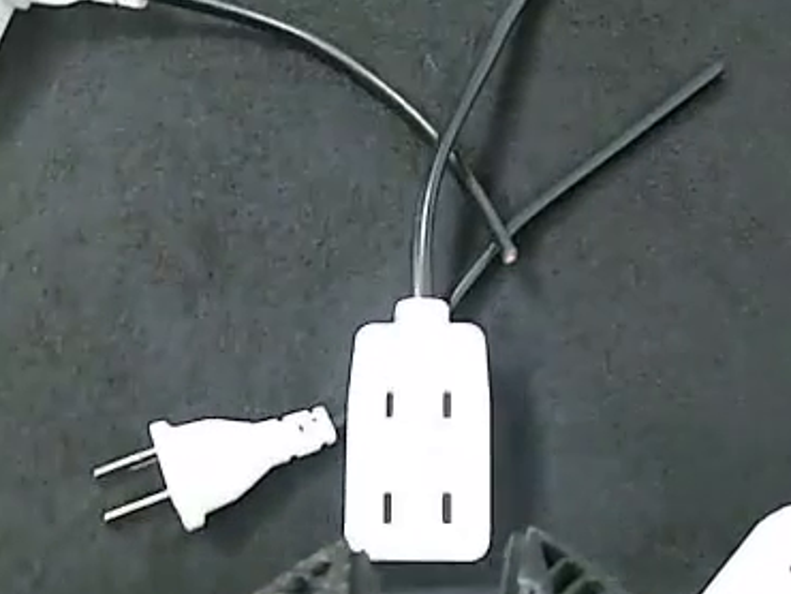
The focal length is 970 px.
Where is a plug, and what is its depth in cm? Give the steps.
Position in the image: (210, 460)
Opposite edges: (212, 418), (220, 508)
Size in the image = √((220 - 212)² + (508 - 418)²) = 90 px
Physical size ≈ 2.0 cm
Depth = focal length · physical size / size in the image = 970 · 2.0 / 90 = 21.6 cm
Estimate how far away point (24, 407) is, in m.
0.225
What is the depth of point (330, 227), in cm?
22.9
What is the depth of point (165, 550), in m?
0.214
